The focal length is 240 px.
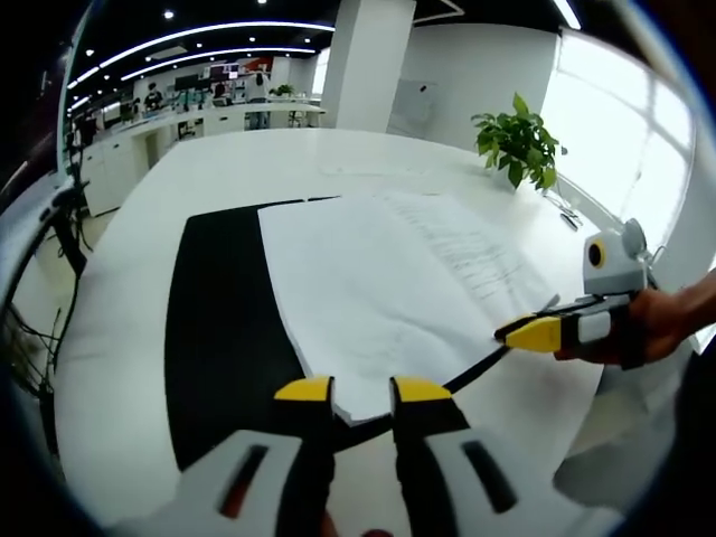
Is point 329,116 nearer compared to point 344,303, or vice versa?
point 344,303

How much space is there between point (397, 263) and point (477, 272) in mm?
105

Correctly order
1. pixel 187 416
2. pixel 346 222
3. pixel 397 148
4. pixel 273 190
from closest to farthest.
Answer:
pixel 187 416 → pixel 346 222 → pixel 273 190 → pixel 397 148

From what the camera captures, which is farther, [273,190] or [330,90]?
[330,90]

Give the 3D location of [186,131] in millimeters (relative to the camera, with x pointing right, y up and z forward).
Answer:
(-4139, 3253, 3712)

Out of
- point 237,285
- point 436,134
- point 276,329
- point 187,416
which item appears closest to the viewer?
point 187,416

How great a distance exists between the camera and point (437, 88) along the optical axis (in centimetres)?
234.1

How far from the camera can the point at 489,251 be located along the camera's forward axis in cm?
31.5

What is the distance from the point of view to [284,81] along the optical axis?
5.119 metres

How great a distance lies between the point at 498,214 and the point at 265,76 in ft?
14.980

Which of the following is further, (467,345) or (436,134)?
(436,134)

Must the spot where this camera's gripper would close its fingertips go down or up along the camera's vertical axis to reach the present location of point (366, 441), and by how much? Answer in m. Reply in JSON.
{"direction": "down", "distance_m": 0.057}

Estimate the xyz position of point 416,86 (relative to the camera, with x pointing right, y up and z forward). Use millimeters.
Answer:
(798, 2601, 2564)

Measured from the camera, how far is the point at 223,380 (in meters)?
0.137

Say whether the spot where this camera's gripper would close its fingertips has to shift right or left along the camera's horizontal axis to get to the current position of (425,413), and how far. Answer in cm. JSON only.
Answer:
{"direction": "right", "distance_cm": 2.1}

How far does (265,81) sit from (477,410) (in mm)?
4792

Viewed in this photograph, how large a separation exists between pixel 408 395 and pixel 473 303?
0.170 m

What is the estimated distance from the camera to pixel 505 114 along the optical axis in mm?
604

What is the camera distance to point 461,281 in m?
0.252

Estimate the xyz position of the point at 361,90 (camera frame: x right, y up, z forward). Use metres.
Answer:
(0.012, 2.106, 2.200)

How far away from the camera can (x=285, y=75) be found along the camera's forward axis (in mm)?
5008

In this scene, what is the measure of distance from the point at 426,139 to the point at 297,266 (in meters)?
3.297

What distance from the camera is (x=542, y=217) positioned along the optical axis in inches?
23.60

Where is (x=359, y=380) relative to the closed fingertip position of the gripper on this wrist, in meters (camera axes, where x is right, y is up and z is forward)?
(-0.004, -0.023, 0.042)

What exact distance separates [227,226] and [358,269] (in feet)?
0.598

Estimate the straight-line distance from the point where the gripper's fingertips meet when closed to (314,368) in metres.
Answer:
0.059

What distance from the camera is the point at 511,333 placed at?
16.2cm
